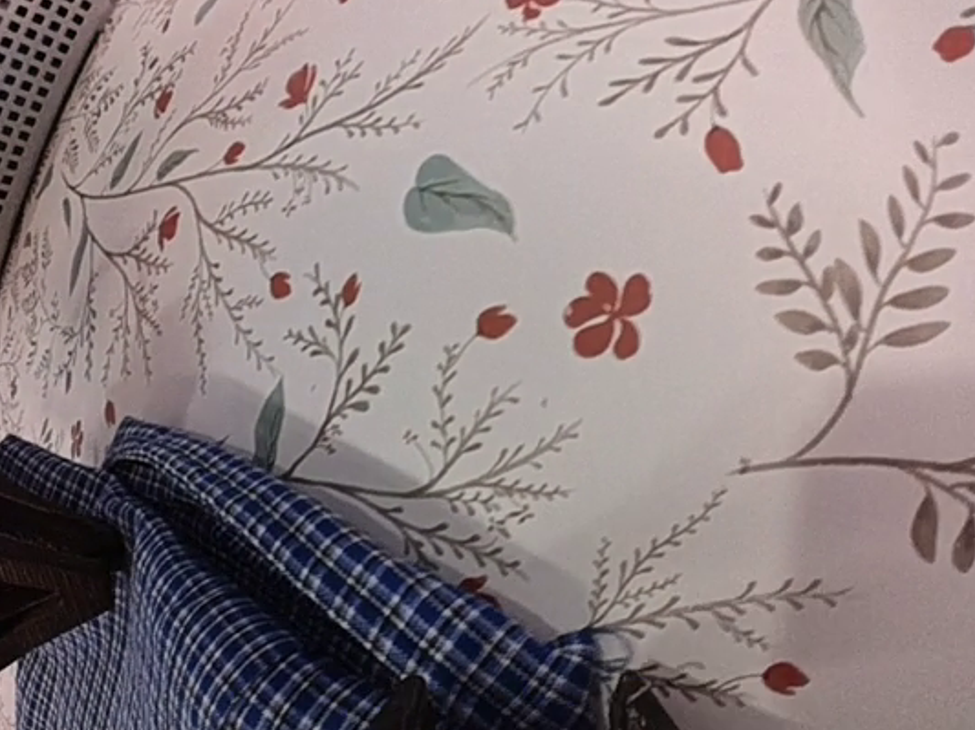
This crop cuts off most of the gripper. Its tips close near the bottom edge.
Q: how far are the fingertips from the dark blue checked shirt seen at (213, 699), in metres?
0.063 m.
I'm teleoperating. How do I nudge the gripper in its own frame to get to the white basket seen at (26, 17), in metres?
Left by 0.294 m; up by 0.179 m; forward by 0.261 m.
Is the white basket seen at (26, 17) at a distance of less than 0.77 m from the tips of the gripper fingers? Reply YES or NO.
YES.
